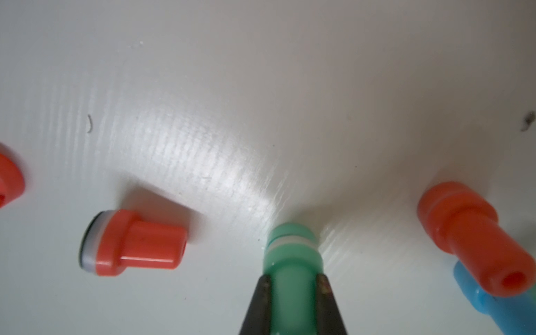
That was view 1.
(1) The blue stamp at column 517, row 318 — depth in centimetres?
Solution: 9 cm
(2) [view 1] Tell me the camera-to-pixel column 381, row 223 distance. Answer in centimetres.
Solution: 11 cm
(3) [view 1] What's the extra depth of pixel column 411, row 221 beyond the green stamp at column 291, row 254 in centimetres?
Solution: 2 cm
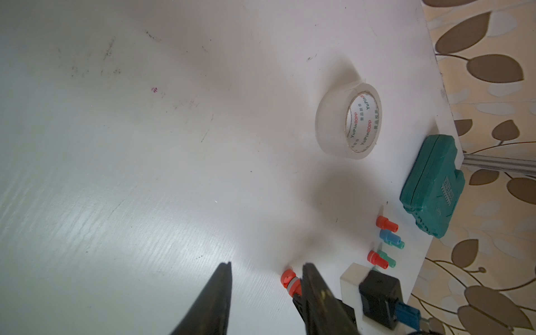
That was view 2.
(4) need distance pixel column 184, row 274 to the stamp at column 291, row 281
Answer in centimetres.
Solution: 16 cm
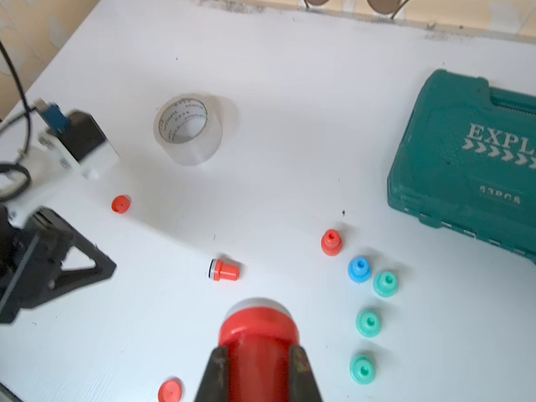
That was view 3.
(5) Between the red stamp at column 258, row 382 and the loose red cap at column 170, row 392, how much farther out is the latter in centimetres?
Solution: 30 cm
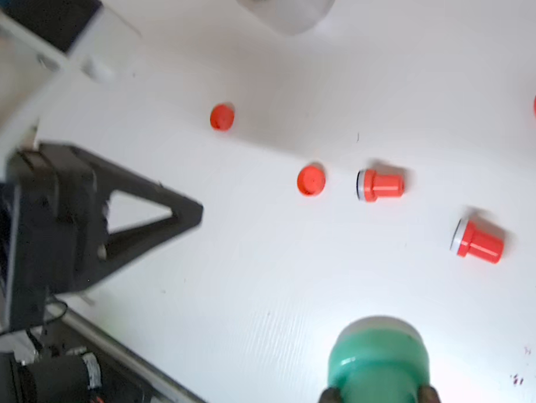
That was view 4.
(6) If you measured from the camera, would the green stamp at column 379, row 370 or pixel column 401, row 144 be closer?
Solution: The green stamp at column 379, row 370
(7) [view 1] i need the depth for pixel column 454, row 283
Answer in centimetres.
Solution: 12 cm
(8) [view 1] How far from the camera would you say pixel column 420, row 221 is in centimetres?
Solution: 11 cm
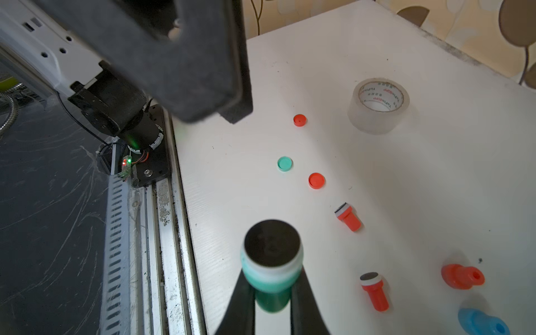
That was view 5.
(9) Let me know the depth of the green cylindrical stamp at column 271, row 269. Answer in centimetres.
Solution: 7 cm
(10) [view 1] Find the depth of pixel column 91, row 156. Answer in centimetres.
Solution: 11 cm
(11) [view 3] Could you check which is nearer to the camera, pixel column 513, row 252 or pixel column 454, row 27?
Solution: Pixel column 513, row 252
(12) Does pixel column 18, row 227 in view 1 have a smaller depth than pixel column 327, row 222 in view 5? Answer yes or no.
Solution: Yes
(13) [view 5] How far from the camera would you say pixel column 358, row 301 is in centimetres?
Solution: 24 cm
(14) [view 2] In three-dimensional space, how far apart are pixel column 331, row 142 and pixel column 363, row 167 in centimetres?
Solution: 14 cm
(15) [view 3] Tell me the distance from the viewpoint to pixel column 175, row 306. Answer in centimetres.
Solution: 42 cm
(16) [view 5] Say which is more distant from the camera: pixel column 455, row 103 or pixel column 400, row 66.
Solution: Pixel column 400, row 66
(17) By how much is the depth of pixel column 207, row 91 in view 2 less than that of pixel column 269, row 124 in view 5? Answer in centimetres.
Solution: 20 cm
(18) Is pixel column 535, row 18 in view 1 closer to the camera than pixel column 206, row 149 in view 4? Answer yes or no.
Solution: Yes
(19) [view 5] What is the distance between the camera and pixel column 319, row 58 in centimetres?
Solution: 49 cm
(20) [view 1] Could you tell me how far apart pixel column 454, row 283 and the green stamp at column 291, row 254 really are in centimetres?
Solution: 10 cm
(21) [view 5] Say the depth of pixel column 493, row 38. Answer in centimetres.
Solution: 42 cm
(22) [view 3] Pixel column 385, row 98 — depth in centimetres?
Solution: 51 cm
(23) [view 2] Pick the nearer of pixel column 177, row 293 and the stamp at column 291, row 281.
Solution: Pixel column 177, row 293
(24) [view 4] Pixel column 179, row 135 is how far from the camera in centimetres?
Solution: 50 cm
